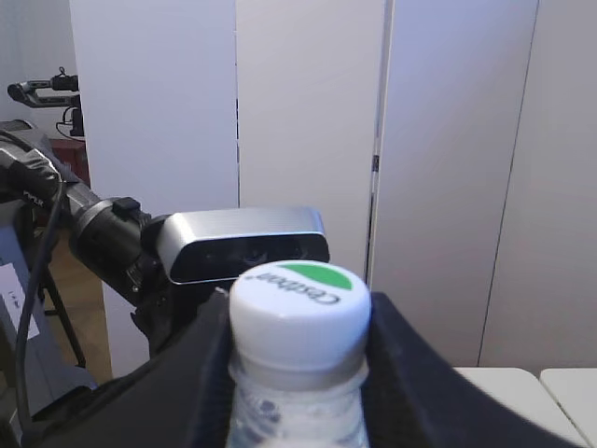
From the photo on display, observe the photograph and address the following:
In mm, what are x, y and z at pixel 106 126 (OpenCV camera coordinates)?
(-568, -234, 1343)

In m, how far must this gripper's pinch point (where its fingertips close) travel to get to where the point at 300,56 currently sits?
1.234

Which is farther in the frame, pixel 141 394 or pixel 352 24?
pixel 352 24

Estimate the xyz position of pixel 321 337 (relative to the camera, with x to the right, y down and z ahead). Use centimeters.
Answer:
(0.4, 2.7, 9.3)

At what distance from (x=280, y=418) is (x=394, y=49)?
4.183 ft

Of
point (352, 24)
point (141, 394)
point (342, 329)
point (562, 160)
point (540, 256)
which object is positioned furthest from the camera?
point (540, 256)

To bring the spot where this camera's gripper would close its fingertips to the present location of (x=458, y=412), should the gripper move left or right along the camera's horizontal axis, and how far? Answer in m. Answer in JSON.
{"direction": "right", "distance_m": 0.024}

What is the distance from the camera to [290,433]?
3.82 inches

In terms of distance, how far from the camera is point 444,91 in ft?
4.308

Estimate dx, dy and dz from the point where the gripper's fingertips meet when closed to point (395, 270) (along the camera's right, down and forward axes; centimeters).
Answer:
(30.3, 18.0, 134.9)

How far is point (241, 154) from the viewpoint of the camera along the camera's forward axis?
137.0 centimetres

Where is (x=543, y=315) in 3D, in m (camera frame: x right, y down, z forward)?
(0.814, 0.365, 1.550)

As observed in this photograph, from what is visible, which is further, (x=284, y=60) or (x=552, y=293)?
(x=552, y=293)

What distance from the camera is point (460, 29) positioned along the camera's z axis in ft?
4.151

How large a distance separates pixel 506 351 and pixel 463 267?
0.390m

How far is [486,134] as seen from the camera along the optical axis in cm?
137.9

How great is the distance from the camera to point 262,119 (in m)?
1.335

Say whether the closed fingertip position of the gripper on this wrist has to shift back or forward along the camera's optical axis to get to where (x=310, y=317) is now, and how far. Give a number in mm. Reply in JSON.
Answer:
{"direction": "back", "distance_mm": 28}

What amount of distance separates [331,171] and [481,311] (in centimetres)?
73.7

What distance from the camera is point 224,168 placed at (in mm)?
1384

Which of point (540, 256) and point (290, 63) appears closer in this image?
point (290, 63)

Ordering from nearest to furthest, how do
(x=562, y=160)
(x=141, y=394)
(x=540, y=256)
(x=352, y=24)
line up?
(x=141, y=394) < (x=352, y=24) < (x=562, y=160) < (x=540, y=256)

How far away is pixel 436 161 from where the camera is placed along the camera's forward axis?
1376mm

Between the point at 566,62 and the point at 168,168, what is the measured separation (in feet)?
3.805

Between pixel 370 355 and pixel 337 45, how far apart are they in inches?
49.46

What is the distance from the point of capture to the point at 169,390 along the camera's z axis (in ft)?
0.242

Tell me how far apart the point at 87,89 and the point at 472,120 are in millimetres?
1118
